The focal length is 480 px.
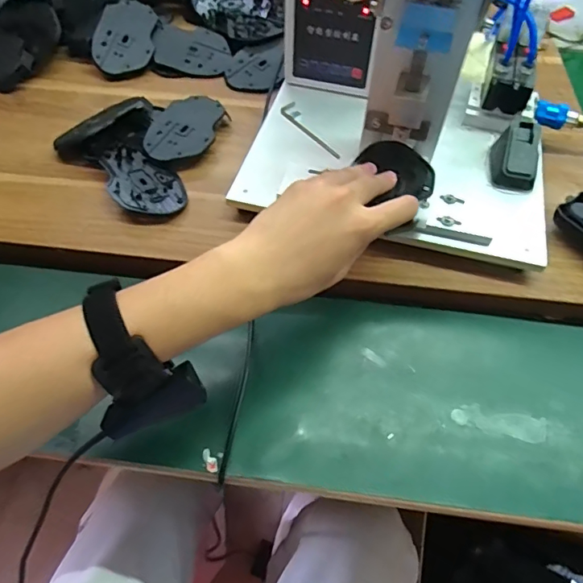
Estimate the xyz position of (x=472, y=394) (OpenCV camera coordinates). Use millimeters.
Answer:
(153, 87, 407)

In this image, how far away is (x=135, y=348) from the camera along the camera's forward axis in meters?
0.297

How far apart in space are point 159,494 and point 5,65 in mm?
544

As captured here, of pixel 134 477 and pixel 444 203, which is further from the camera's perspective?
pixel 134 477

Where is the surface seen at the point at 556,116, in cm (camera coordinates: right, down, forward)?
(28.7, -18.9, 51.9)

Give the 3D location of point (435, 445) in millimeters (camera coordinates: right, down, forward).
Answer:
(116, 124, 387)

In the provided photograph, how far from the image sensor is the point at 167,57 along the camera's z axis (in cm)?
63.2

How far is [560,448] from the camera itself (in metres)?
0.390

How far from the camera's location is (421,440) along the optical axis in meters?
0.388

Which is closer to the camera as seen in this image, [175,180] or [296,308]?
[296,308]

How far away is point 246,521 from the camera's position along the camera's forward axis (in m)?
0.955

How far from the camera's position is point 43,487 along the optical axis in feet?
3.244

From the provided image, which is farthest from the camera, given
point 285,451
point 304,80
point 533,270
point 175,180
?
point 304,80

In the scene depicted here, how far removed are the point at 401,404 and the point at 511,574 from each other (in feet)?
1.461

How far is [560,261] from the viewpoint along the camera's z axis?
0.458m

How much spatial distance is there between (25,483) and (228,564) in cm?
44.8

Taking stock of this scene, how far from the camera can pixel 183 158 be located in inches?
20.64

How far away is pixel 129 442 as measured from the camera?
1.323 ft

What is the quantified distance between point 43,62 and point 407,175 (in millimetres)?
494

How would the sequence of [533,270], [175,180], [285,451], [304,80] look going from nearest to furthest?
[285,451] → [533,270] → [175,180] → [304,80]

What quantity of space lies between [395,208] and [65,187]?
0.355m

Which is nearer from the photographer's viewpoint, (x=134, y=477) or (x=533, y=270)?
(x=533, y=270)

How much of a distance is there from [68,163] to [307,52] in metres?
0.293
